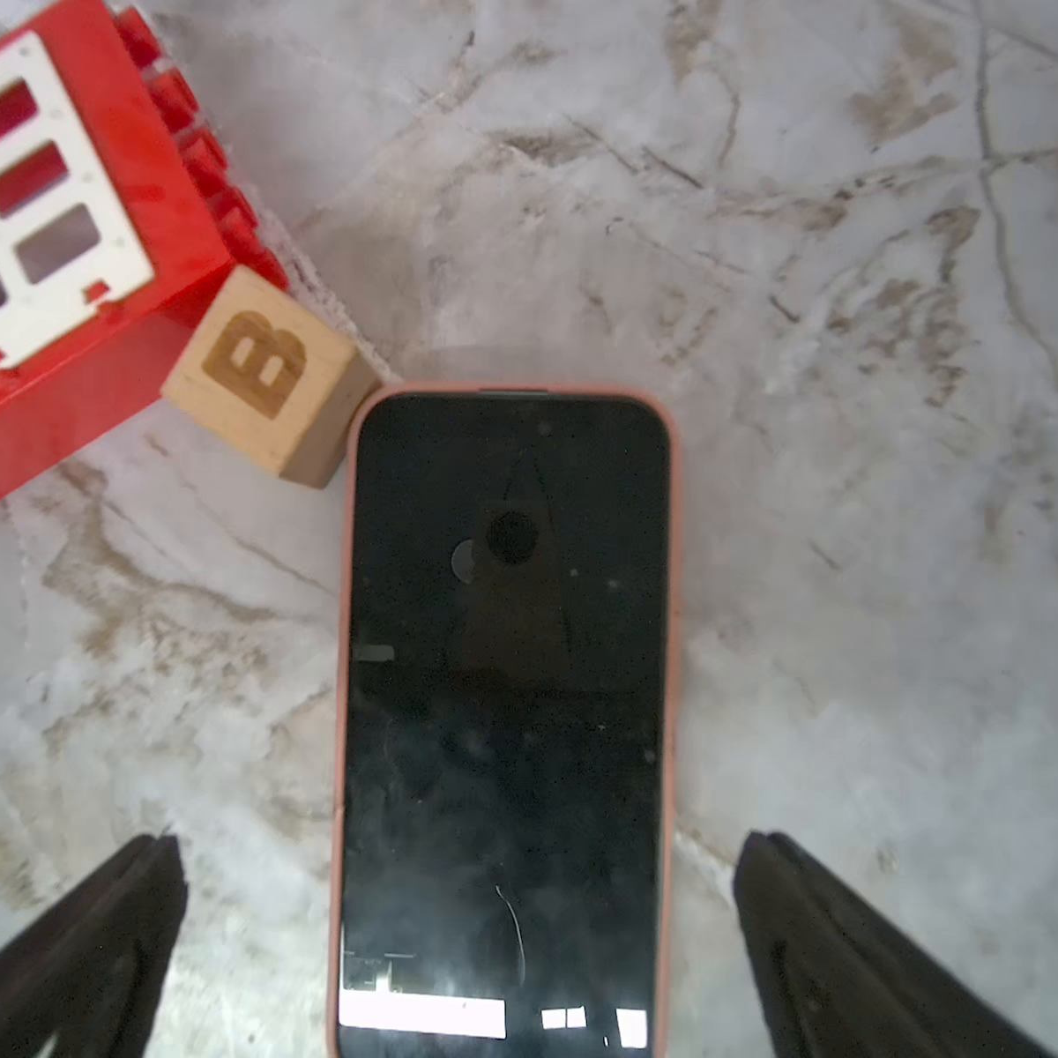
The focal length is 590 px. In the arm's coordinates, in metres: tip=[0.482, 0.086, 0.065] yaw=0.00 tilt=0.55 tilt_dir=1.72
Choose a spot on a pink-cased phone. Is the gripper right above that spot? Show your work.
Pink-cased phone: at (661, 1001)
Going straight down, the gripper lands at: (482, 787)
Offset right in the picture: about 0.039 m
Offset up in the picture: about -0.041 m
Picture right, in the arm's axes = (cos(yaw), sin(yaw)) = (cos(0.00), sin(0.00)) = (1.000, 0.000)
Picture up, in the arm's axes = (-sin(yaw), cos(yaw)) = (0.000, 1.000)
Move = offset right * picture right + offset up * picture up = 0.039 * (1.000, 0.000) + (-0.041) * (0.000, 1.000) = (0.039, -0.041) m
Target = tip + move = (0.482, 0.086) + (0.039, -0.041) = (0.521, 0.045) m
Distance to move = sqrt(0.039^2 + (-0.041)^2) = 0.057 m
Lined up (within 0.02 m)? 0.057 >= 0.02, so no
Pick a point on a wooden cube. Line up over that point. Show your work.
Wooden cube: at (273, 380)
Going straight down, the gripper lands at: (482, 787)
Offset right in the picture: about -0.039 m
Offset up in the picture: about 0.078 m
Picture right, in the arm's axes = (cos(yaw), sin(yaw)) = (cos(0.00), sin(0.00)) = (1.000, 0.000)
Picture up, in the arm's axes = (-sin(yaw), cos(yaw)) = (0.000, 1.000)
Move = offset right * picture right + offset up * picture up = -0.039 * (1.000, 0.000) + 0.078 * (0.000, 1.000) = (-0.039, 0.078) m
Target = tip + move = (0.482, 0.086) + (-0.039, 0.078) = (0.443, 0.164) m
Distance to move = sqrt((-0.039)^2 + 0.078^2) = 0.087 m
Lined up already (within 0.02 m)? 0.087 >= 0.02, so no
